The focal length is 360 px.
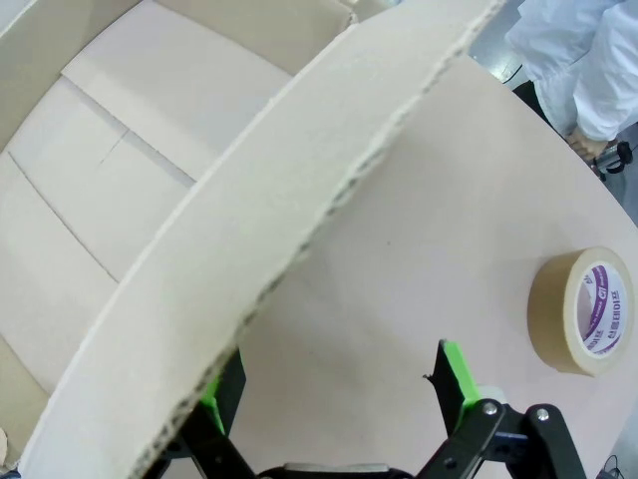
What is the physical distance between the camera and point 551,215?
0.29 meters

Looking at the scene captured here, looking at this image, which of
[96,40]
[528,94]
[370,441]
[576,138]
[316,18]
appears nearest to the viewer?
[316,18]

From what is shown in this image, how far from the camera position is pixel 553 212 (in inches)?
11.55

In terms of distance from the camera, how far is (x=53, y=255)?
237 mm

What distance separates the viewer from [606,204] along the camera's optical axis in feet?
1.00

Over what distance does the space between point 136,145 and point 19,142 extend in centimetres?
14.2

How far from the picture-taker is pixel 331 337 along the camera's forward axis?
0.832 feet

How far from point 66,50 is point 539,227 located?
48.7 centimetres

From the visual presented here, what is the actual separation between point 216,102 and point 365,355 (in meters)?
0.23

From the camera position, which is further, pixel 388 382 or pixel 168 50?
pixel 168 50

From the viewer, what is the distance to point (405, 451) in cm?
24.4

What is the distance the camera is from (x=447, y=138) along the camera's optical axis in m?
0.29

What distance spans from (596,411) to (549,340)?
143 mm

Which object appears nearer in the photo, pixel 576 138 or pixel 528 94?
pixel 576 138

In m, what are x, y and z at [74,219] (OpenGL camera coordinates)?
(-0.202, 0.024, -0.244)

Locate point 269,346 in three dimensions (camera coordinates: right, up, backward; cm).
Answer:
(-3.6, -7.0, -24.8)

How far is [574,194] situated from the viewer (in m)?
0.30
